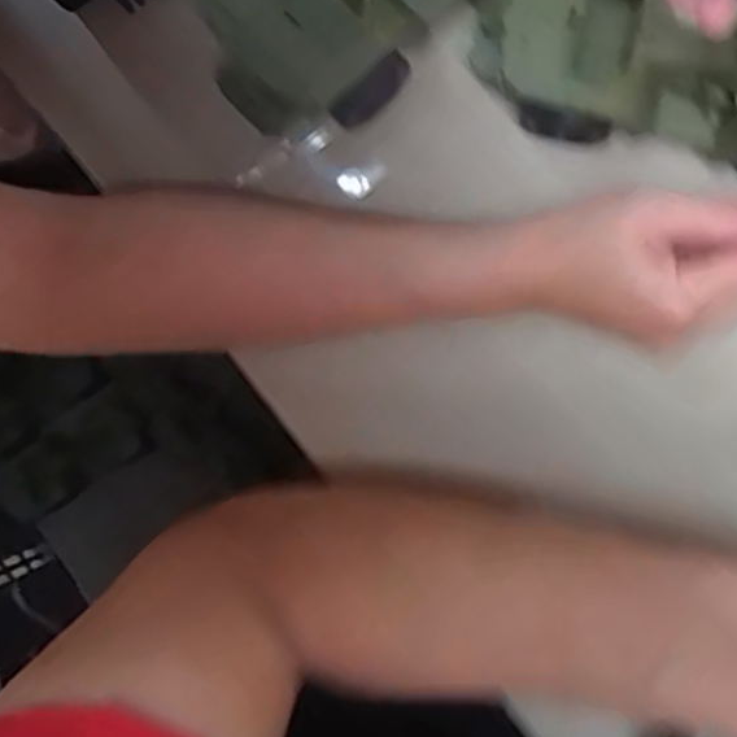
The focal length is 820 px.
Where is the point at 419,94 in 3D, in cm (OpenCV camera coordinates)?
(2.6, -14.3, 41.2)

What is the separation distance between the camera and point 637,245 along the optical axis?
1.123ft

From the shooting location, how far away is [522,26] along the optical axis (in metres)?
0.342

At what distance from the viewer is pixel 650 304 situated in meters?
0.340

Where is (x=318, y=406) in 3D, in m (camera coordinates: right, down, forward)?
(-0.022, 0.016, 0.413)

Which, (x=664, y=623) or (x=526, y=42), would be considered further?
(x=526, y=42)

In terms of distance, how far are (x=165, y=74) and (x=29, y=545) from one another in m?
0.840

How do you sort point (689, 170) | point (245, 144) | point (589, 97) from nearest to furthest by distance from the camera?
point (589, 97) < point (689, 170) < point (245, 144)

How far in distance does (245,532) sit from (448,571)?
3.34 inches

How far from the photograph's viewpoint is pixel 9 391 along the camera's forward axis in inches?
41.89

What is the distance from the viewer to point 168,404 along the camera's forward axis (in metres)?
1.085

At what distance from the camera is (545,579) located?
11.67 inches

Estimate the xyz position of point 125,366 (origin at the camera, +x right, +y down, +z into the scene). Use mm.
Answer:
(-295, -12, 1096)

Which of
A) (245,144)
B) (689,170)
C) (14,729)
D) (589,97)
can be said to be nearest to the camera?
(14,729)

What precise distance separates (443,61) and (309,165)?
89 millimetres

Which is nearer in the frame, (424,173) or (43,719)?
(43,719)

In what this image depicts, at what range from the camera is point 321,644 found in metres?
0.307

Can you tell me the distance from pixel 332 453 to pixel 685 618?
18.4 cm

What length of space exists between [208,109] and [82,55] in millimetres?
72

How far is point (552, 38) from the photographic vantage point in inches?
13.39

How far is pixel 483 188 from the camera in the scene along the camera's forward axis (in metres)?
0.415

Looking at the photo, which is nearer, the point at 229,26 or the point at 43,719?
the point at 43,719

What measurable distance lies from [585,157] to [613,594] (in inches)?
8.50
